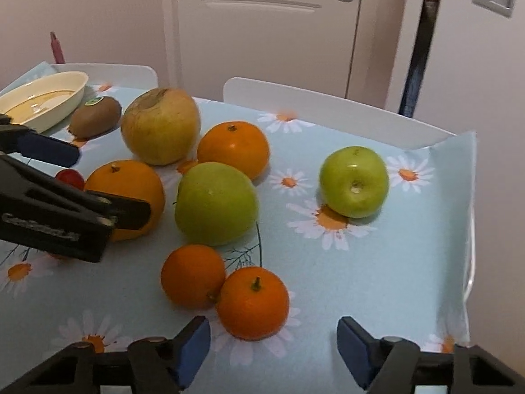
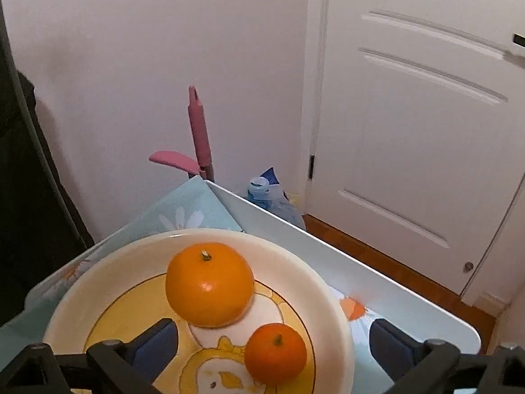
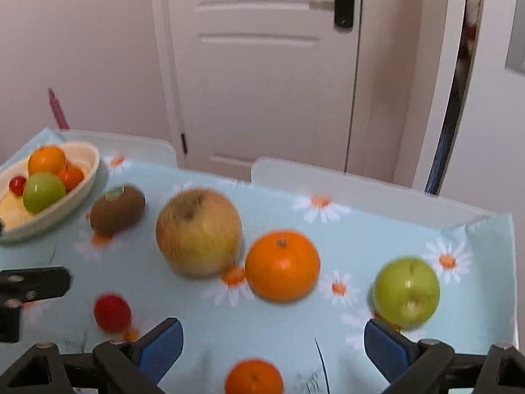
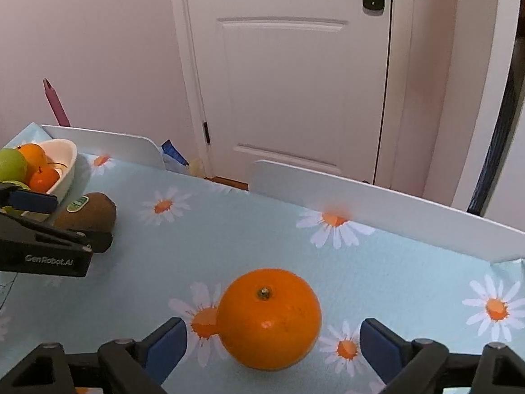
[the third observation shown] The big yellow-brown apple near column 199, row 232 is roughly 70 mm across.
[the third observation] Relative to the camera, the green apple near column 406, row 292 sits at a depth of 223 mm.
